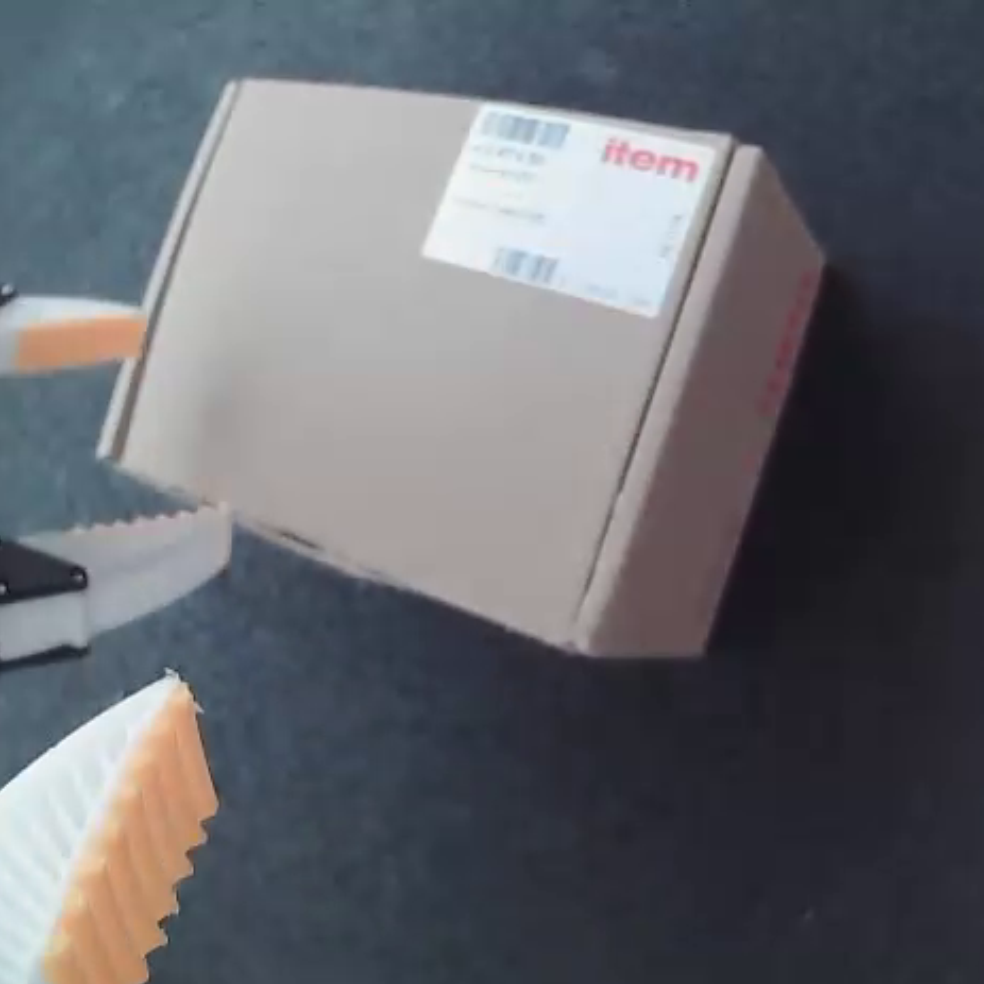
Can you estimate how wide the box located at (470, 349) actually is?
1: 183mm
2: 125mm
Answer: 2
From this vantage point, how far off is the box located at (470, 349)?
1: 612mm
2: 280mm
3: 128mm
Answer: 2
